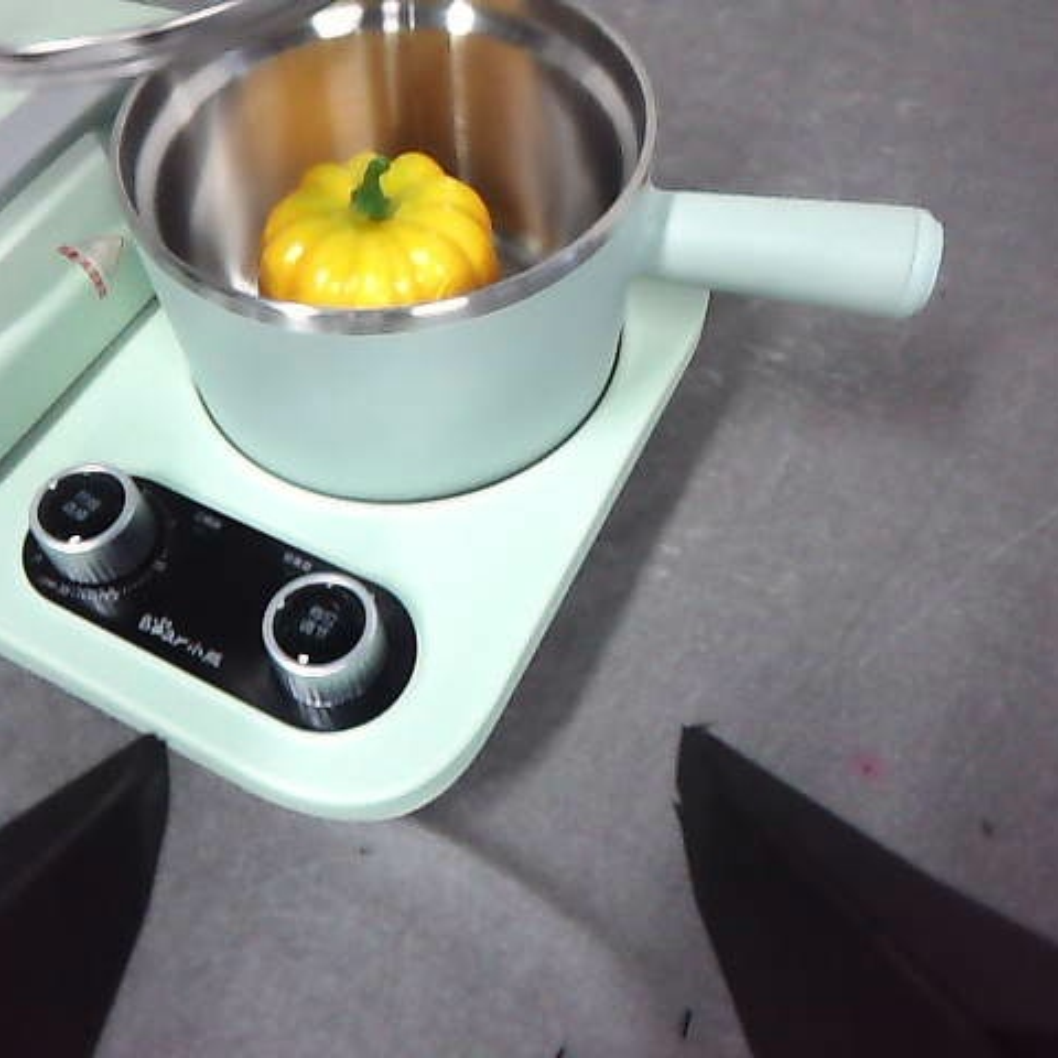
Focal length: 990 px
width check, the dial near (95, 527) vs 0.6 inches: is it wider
yes
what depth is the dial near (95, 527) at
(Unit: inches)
11.7
